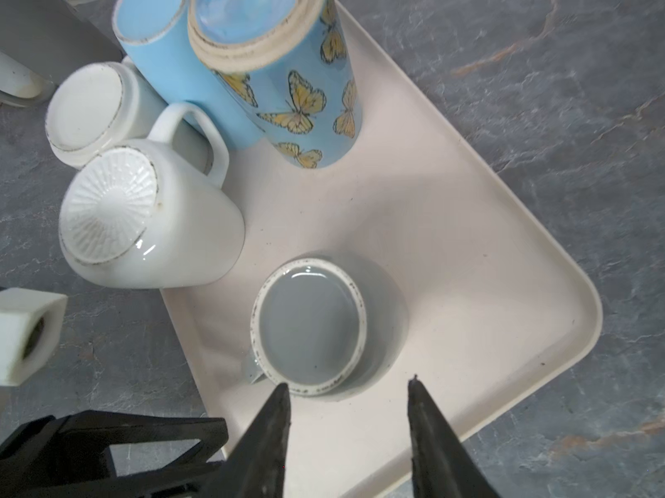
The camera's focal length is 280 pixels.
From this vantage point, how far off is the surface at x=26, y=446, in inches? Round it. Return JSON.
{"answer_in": 6}

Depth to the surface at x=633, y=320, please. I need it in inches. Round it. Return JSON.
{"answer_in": 7}

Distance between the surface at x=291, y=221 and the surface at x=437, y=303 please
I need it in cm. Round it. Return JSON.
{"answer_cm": 13}

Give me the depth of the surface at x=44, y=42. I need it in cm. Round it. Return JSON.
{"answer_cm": 28}

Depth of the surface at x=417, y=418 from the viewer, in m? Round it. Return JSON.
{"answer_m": 0.09}

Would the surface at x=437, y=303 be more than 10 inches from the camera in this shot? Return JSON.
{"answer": false}

